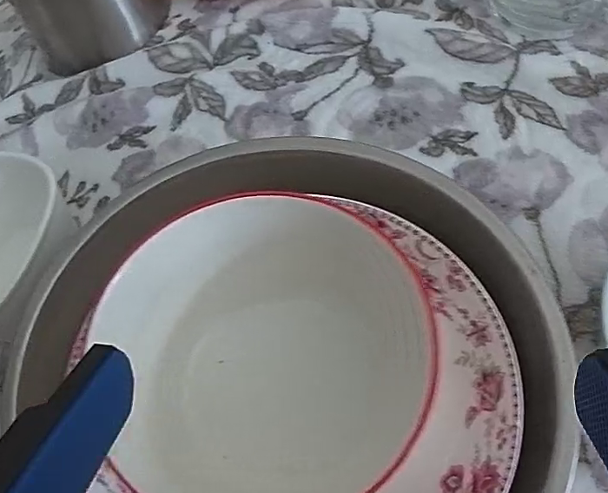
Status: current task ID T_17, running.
> How far off is the metal pan at (521, 266) from the surface at (480, 39) in metres? Return JSON.
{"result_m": 0.197}
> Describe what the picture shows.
A white bowl with a red rim sits on a pink-flowered plate inside a round grey pan, on a cloth printed with purple-grey flowers, with blue gripper fingers at the lower edges.
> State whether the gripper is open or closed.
The gripper is open.
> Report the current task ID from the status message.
The current task ID is T_17.
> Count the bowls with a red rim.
One bowl
> Of the surface at (499, 21) and the pink-flowered plate at (478, 416), which lies nearer to the camera? Return JSON.
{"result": "pink-flowered plate at (478, 416)"}
> Can you tell me which is farther away, the surface at (335, 78) or the metal pan at (521, 266)? Return JSON.
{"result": "surface at (335, 78)"}
